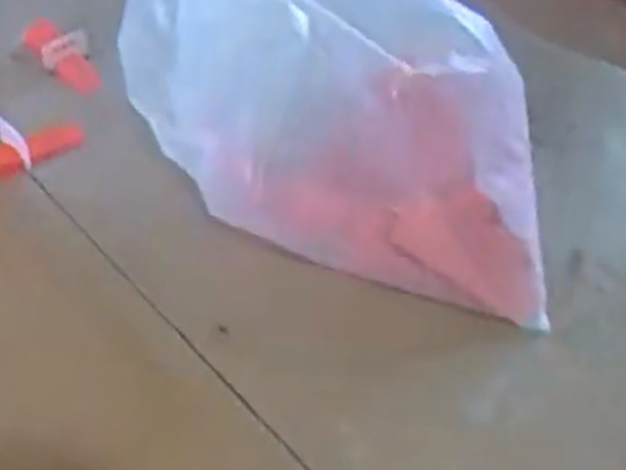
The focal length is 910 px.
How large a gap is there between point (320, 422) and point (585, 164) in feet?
0.892

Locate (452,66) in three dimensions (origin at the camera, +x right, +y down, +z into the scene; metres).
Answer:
(0.085, -0.103, 0.559)

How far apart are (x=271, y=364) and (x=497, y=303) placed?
0.138 m

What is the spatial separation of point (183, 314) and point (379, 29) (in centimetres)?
20.6

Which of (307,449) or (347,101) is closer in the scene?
(307,449)

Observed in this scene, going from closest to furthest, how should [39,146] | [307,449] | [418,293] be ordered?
[307,449], [418,293], [39,146]

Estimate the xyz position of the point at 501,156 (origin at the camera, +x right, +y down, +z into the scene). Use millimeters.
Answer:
(110, -46, 536)

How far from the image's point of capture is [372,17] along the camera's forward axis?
1.769 feet

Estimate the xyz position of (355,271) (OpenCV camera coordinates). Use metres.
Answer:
(0.026, 0.022, 0.549)

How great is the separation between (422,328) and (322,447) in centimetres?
9.5

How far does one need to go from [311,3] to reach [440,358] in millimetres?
224

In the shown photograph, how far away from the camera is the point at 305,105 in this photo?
21.69 inches

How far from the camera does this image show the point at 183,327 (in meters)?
0.541

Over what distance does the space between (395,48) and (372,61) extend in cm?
1.5

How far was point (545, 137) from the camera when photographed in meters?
0.652

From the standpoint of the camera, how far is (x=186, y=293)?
0.556 m

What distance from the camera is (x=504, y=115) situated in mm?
541

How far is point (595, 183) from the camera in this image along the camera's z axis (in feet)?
2.033

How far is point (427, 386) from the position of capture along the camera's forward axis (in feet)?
1.706

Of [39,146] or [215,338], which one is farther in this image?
[39,146]

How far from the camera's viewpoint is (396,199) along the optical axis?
0.526 metres

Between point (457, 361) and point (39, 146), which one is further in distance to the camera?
point (39, 146)

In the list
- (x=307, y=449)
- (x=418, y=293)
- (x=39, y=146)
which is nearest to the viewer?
(x=307, y=449)
